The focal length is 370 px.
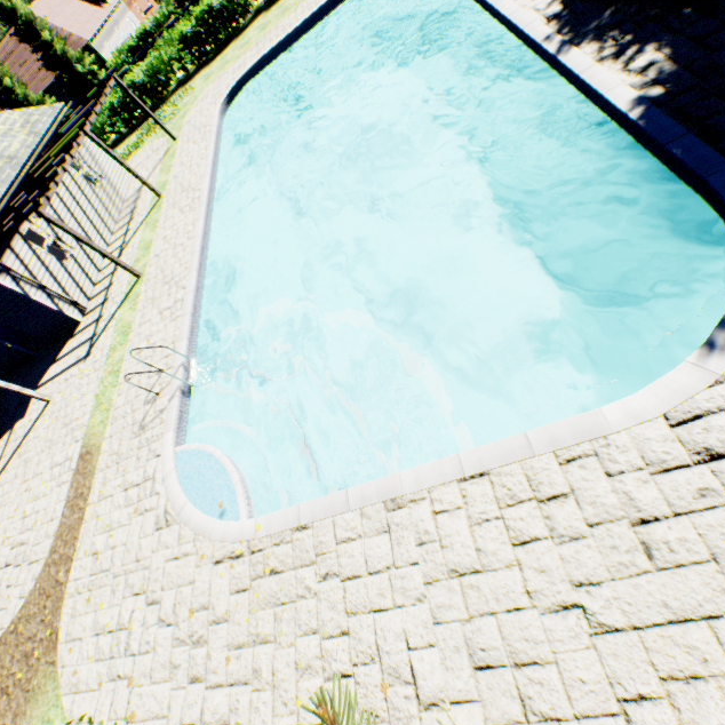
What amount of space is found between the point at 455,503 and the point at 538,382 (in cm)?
320

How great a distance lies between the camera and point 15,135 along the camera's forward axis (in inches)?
568

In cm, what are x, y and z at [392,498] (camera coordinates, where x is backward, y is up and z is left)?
(-481, -178, -40)

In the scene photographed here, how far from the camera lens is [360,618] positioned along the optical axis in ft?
14.5

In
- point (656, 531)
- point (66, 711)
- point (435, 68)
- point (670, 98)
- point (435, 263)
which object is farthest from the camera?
point (435, 68)

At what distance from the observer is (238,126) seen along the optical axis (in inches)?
683

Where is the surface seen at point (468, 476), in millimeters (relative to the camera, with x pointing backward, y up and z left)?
(-4480, -1392, -1297)

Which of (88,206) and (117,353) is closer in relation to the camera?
(117,353)

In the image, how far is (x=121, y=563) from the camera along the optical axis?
688cm

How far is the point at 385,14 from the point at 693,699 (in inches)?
874

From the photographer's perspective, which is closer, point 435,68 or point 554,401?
point 554,401

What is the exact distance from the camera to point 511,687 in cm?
348

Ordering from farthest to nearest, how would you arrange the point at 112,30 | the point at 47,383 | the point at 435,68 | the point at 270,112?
1. the point at 112,30
2. the point at 270,112
3. the point at 435,68
4. the point at 47,383

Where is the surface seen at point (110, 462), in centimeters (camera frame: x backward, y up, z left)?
(-853, -233, 587)

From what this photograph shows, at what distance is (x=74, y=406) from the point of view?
35.1 feet

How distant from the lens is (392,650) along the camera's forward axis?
4.10 m

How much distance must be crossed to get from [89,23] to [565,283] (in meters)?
55.5

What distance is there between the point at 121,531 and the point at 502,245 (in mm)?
10095

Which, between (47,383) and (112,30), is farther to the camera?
(112,30)

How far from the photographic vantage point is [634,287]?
6471mm

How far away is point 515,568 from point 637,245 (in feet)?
20.8

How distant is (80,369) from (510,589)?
13.3 metres

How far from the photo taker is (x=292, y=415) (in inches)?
293
